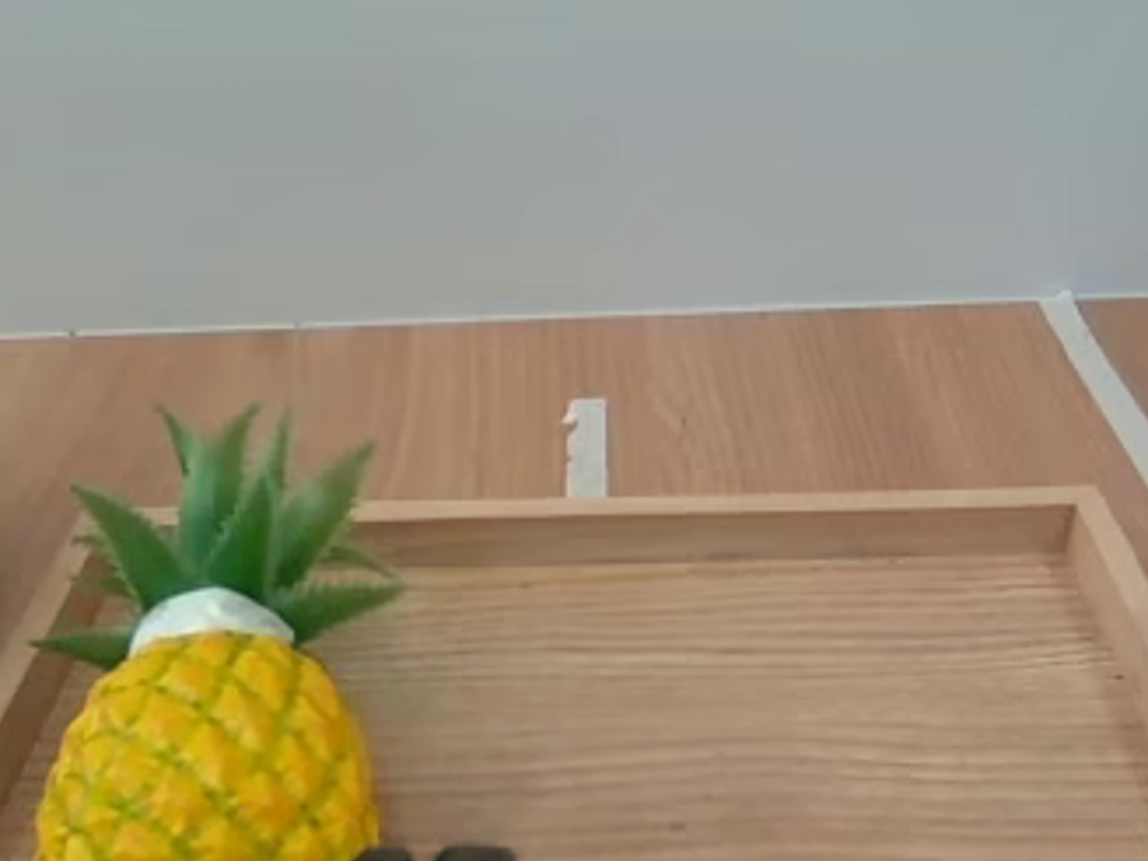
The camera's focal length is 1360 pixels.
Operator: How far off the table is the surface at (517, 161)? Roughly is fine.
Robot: 58 millimetres
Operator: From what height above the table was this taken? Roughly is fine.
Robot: 214 millimetres
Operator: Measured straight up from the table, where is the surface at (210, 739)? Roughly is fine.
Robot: 64 millimetres
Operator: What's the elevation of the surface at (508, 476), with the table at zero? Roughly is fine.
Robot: 0 millimetres
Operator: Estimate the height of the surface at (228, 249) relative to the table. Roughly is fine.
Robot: 31 millimetres
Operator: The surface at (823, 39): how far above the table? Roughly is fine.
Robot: 94 millimetres
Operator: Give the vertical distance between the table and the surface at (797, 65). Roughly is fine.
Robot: 86 millimetres
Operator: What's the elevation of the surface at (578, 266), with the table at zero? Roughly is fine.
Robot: 19 millimetres
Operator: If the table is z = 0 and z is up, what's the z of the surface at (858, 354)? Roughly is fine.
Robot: 0 millimetres
